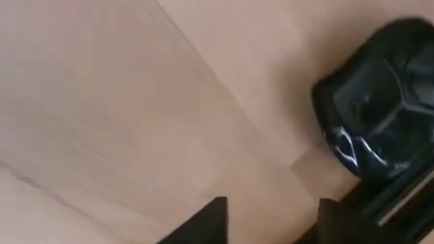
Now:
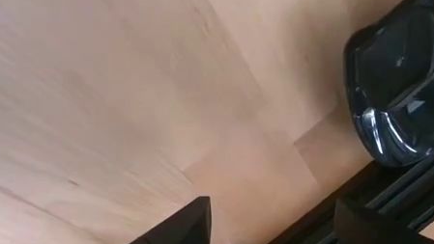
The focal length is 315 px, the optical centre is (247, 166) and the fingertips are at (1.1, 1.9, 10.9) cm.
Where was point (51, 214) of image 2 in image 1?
[109, 229]
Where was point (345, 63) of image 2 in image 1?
[314, 103]
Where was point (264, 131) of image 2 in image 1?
[264, 159]
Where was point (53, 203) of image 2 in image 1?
[110, 220]
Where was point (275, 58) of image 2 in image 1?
[265, 104]
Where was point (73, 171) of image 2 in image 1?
[125, 195]
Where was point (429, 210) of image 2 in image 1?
[425, 220]
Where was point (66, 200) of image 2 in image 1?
[119, 218]
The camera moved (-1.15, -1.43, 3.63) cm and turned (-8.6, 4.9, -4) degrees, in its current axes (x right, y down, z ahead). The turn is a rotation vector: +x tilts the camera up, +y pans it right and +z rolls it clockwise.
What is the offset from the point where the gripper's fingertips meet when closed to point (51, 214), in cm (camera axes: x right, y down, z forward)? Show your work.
Match in image 1: (109, 229)
Lens distortion: small
Corrected for the turn = (109, 229) rotated by (8.6, -4.9, 4) degrees = (76, 172)
Disparity in y = 172 - 214 = -42 px
Pixels from centre = 172 - 166 = 6 px
Depth = (focal length × move down - pixels from centre × move ahead) / disparity = (315 × (-1.43) - 6 × 3.63) / (-42) = (-450.45 - 21.78) / (-42) = -472.23 / (-42) = 11.2 cm
Right of the camera = (x - centre x) × depth / focal length = (51 - 247) × 11.2 / 315 = -7.0 cm
Down from the camera = (y - centre y) × depth / focal length = (214 - 166) × 11.2 / 315 = 1.7 cm
From the fingertips = (right, down, depth) - fingertips = (-7.0, 1.7, 11.2) - (1.1, 1.9, 10.9) = (-8.1, -0.2, 0.3) cm
Is that point where the fingertips would close? no
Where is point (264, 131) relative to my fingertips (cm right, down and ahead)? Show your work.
Match in image 1: (264, 159)
Lens distortion: small
Corrected for the turn = (264, 159) rotated by (8.6, -4.9, 4) degrees = (239, 111)
Disparity in x = 239 - 264 = -25 px
Pixels from centre = 239 - 247 = -8 px
Depth = (focal length × move right - pixels from centre × move ahead) / disparity = (315 × (-1.15) - (-8) × 3.63) / (-25) = (-362.25 - (-29.04)) / (-25) = -333.21 / (-25) = 13.3 cm
Right of the camera = (x - centre x) × depth / focal length = (264 - 247) × 13.3 / 315 = 0.7 cm
Down from the camera = (y - centre y) × depth / focal length = (131 - 166) × 13.3 / 315 = -1.5 cm
From the fingertips = (right, down, depth) - fingertips = (0.7, -1.5, 13.3) - (1.1, 1.9, 10.9) = (-0.4, -3.4, 2.4) cm
Is that point where the fingertips would close? no
